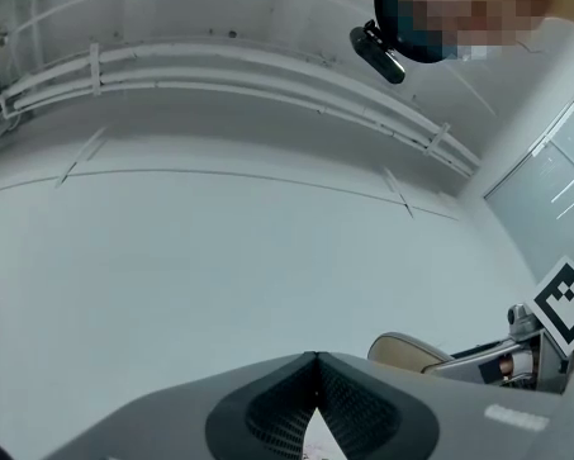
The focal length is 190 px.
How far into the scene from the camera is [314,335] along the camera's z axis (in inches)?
24.37

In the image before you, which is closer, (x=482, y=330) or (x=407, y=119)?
(x=482, y=330)

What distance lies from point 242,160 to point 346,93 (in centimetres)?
89.0

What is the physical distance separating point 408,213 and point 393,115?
83.3 cm

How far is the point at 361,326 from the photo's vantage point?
0.670 metres

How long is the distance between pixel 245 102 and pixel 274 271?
74.45 inches

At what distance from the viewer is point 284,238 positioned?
0.870 m

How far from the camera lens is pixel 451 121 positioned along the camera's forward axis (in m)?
1.938

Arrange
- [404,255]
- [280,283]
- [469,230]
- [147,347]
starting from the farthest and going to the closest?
1. [469,230]
2. [404,255]
3. [280,283]
4. [147,347]

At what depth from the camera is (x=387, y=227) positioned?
3.620 feet

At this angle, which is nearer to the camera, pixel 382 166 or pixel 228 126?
pixel 228 126

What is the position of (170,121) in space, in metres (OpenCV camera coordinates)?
(-0.962, -0.916, 1.422)

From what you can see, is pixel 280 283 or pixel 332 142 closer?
pixel 280 283

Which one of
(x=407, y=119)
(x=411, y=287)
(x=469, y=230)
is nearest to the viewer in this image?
(x=411, y=287)

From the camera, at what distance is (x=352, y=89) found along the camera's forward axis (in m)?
1.187

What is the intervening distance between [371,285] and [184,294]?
30.97 inches

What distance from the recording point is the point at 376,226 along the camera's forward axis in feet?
3.564

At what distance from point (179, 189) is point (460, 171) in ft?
8.698

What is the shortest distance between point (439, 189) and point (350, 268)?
6.462 feet

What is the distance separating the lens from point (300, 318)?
2.134ft

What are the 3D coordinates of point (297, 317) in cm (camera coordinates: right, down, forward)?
(3.2, 32.0, 65.1)

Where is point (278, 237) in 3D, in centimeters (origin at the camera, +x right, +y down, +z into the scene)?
(-4.0, 3.3, 86.6)

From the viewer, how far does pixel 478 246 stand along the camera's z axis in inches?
54.12
